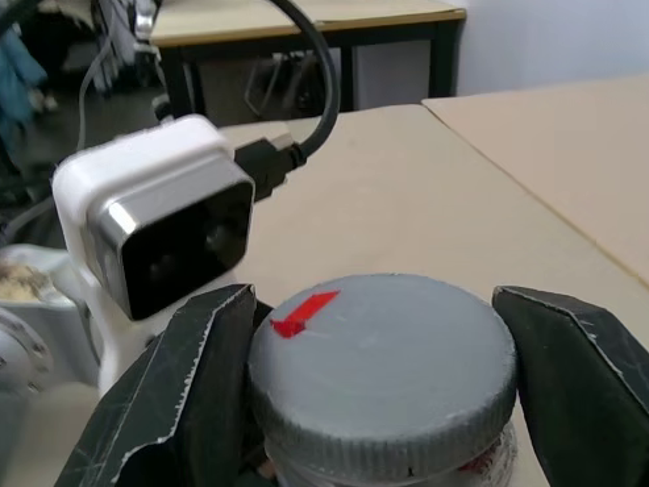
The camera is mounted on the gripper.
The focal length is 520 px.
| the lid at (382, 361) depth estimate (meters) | 0.086 |
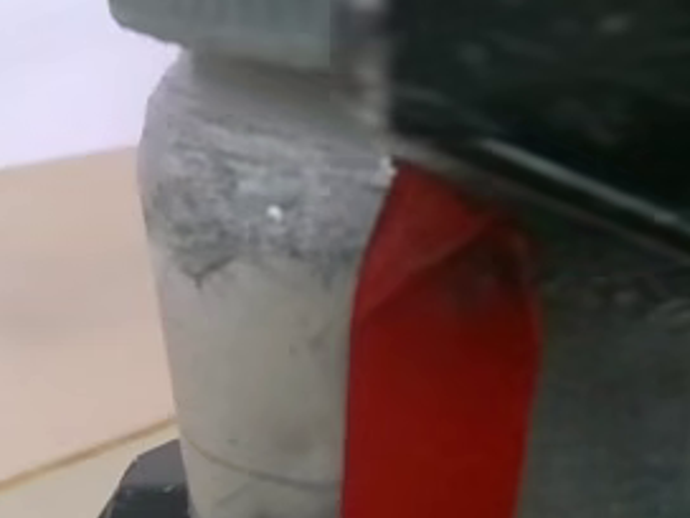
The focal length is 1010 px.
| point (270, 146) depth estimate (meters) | 0.059 |
